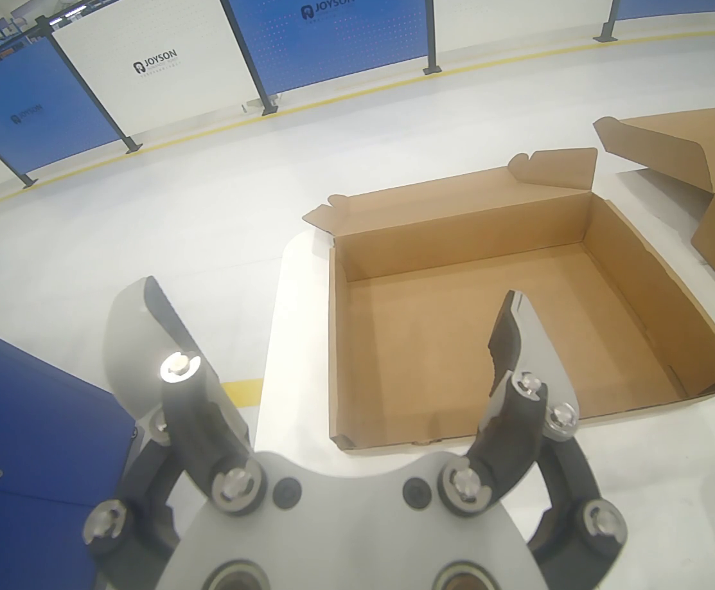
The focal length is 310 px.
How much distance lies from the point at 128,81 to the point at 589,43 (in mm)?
4283

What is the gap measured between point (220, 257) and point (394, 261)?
5.266ft

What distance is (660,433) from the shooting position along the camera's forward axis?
246 mm

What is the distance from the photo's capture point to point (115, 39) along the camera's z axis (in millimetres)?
2364

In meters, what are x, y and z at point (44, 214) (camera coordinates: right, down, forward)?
(-3.018, -0.758, 2.738)

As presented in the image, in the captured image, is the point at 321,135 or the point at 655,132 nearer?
the point at 655,132

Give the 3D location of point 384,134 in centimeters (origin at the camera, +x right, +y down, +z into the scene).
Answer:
(19.9, -118.0, 219.6)

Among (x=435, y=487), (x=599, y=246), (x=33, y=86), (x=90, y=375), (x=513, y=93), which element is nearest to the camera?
(x=435, y=487)

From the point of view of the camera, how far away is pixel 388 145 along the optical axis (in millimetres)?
2080

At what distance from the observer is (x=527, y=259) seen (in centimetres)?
37.8

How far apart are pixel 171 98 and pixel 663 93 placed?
160.39 inches

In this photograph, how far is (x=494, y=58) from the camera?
259.5cm

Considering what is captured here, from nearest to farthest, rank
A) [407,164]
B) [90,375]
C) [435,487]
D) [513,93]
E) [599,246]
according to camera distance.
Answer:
[435,487] < [599,246] < [90,375] < [407,164] < [513,93]

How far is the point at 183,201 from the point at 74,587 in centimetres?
218.1

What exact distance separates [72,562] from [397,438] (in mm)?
1204

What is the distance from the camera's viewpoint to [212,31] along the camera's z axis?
7.833 ft

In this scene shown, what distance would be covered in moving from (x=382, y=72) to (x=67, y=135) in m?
3.408

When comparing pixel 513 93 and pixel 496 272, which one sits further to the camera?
pixel 513 93

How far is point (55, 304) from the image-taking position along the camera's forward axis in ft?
5.959

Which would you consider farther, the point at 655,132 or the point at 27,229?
the point at 27,229

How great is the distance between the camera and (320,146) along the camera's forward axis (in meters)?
2.309

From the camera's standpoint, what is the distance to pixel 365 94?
9.076 feet

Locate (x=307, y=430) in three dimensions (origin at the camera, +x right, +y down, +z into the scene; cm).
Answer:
(-5.0, 13.5, 31.1)
